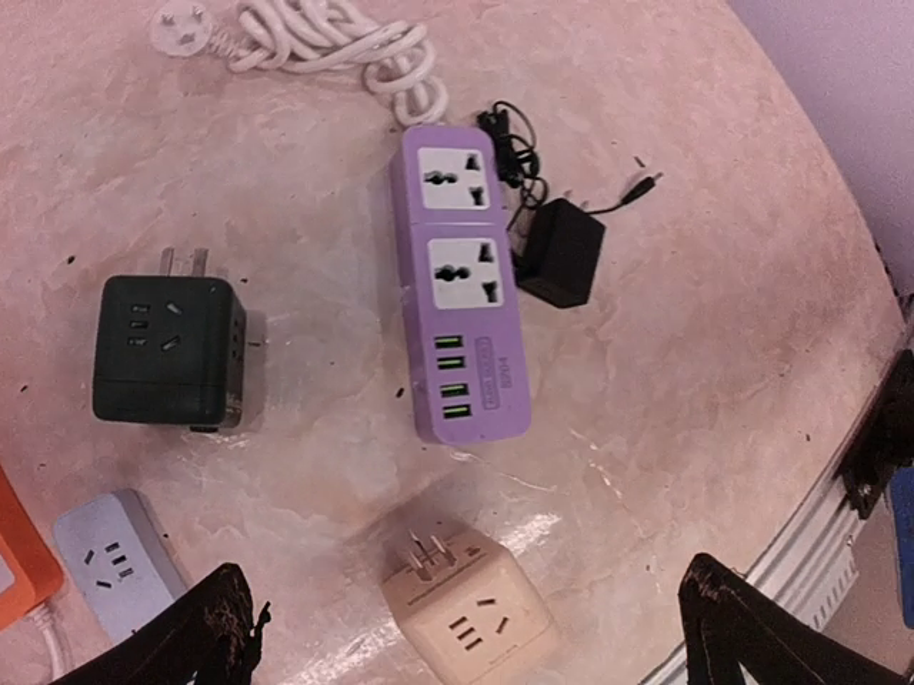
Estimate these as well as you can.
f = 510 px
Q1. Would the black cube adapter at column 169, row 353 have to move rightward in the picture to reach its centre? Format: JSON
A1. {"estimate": "yes"}

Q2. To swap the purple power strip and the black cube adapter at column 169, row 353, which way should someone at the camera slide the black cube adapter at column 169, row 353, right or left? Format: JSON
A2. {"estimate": "right"}

